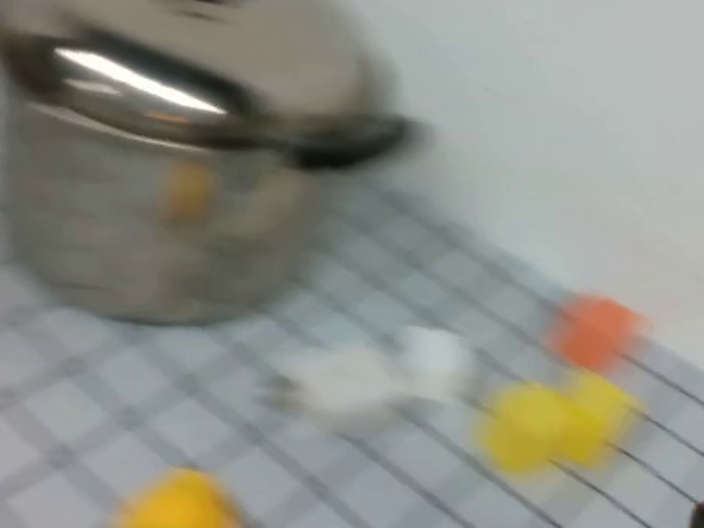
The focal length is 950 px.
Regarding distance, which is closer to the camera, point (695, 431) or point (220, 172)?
point (220, 172)

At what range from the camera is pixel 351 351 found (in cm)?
55.5

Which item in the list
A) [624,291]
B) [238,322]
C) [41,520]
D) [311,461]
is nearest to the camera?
[41,520]

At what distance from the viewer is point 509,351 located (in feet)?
2.040

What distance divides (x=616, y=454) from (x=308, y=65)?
29.1 cm

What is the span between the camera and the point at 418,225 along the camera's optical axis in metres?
0.710

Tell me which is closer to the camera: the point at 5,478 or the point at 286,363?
the point at 5,478

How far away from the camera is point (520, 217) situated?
697mm

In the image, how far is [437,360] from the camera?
56.2cm

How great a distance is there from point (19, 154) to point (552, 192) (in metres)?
0.354

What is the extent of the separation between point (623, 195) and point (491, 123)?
0.109m

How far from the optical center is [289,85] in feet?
1.592

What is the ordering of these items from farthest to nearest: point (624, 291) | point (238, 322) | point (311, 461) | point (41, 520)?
point (624, 291) > point (238, 322) > point (311, 461) > point (41, 520)

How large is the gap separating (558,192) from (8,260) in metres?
0.365

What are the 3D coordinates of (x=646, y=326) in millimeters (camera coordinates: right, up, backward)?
(206, -44, -663)

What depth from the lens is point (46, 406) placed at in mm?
502

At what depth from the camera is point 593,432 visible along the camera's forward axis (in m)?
0.524

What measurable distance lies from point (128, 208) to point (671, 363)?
14.92 inches

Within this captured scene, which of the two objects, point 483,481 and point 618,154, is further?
point 618,154

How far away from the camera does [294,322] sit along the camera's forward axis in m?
0.596

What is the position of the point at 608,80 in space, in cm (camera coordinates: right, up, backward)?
(16.4, 11.7, -61.6)

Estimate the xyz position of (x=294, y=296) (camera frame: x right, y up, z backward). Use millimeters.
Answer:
(-37, -21, -616)

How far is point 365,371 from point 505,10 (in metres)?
0.272
